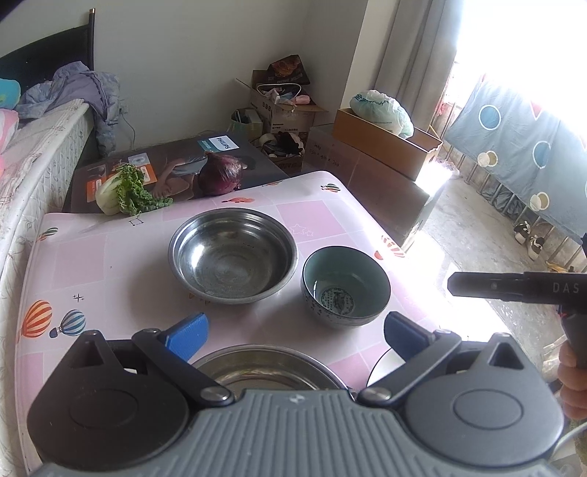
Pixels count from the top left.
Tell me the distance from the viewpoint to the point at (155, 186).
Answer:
Approx. 22.7 inches.
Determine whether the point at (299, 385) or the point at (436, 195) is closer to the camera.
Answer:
The point at (299, 385).
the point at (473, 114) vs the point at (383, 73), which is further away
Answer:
The point at (473, 114).
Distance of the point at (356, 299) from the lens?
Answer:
Approx. 14.6 inches.
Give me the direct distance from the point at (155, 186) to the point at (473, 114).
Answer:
Approx. 94.9 inches.
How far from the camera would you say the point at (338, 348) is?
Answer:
Approx. 12.8 inches.
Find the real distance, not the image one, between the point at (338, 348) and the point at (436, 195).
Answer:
Approx. 34.6 inches.
